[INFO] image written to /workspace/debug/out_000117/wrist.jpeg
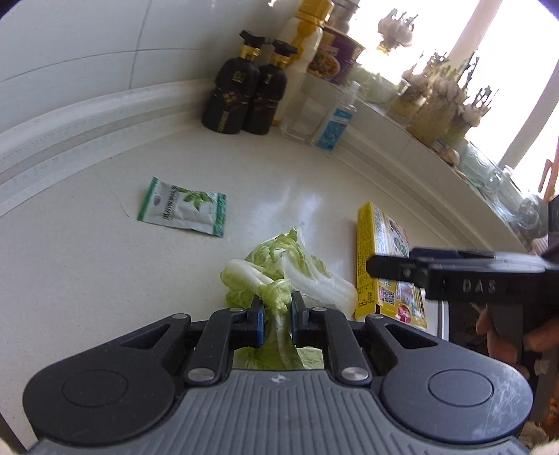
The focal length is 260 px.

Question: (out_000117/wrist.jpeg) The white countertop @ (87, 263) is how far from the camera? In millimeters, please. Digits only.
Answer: 137

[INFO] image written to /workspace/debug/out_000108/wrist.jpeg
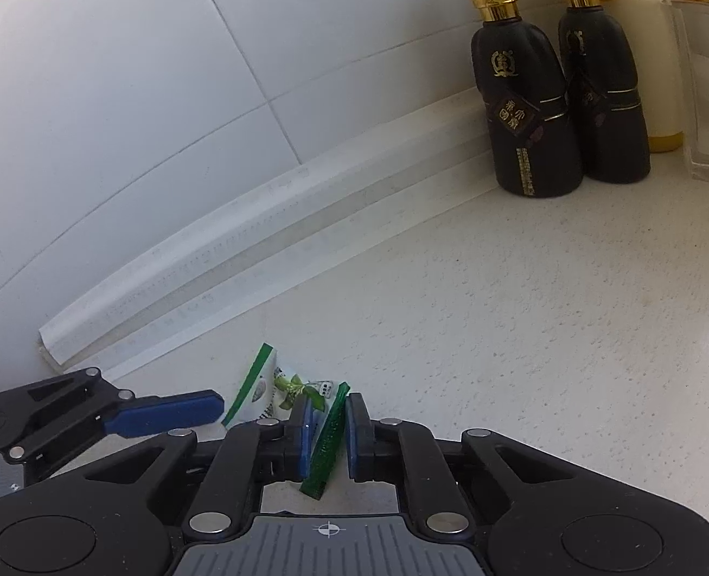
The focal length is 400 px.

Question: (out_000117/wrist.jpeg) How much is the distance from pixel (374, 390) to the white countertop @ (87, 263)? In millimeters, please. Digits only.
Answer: 178

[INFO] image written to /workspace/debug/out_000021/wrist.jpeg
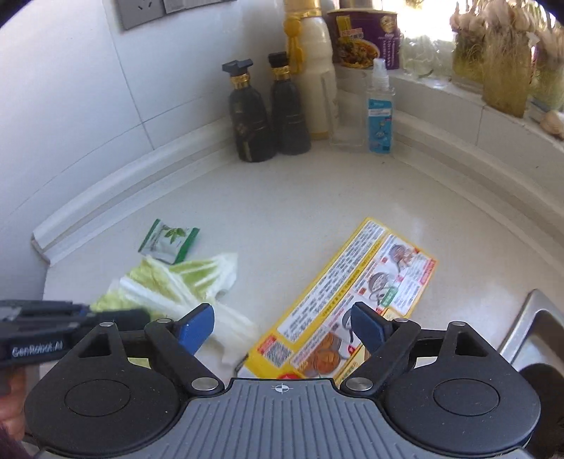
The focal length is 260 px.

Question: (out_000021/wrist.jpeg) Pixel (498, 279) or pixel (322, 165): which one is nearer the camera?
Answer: pixel (498, 279)

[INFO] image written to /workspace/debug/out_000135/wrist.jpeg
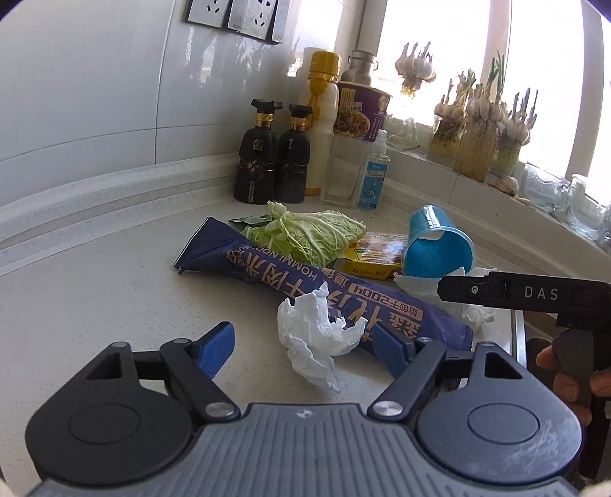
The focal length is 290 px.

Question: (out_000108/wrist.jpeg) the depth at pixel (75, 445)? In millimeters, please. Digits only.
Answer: 110

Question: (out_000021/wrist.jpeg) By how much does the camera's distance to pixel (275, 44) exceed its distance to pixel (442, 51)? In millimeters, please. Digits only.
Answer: 79

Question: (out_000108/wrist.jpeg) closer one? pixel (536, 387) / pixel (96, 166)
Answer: pixel (536, 387)

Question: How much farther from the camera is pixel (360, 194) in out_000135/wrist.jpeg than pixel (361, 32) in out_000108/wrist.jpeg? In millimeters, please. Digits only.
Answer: 228

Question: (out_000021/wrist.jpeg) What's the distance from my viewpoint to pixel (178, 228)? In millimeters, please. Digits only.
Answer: 265

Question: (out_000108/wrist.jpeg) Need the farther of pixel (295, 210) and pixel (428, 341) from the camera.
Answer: pixel (295, 210)

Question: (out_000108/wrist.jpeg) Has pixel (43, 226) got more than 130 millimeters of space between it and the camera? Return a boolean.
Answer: true

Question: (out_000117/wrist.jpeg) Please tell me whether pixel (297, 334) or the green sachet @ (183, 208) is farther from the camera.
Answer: green sachet @ (183, 208)

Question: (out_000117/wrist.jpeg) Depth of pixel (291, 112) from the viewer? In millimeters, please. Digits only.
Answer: 387

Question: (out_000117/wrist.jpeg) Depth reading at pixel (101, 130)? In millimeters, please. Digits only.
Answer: 193

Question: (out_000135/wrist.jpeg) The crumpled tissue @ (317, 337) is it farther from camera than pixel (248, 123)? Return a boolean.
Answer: false

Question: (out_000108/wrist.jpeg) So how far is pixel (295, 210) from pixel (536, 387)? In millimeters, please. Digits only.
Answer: 146

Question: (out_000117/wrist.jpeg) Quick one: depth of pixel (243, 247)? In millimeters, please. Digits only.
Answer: 204

